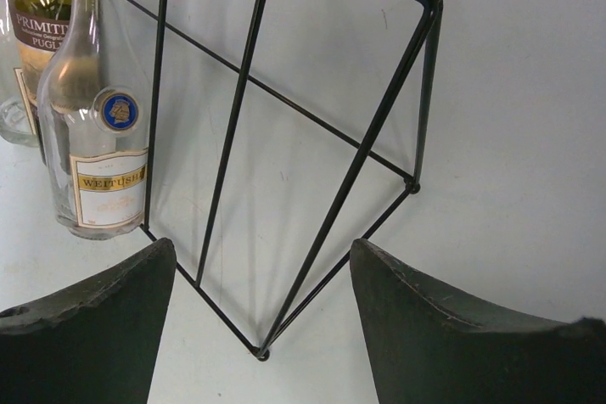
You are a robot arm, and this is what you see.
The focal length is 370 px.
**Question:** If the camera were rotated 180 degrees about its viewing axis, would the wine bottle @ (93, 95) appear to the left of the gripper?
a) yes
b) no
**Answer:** b

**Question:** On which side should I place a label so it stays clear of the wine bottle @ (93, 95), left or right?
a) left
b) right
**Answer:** b

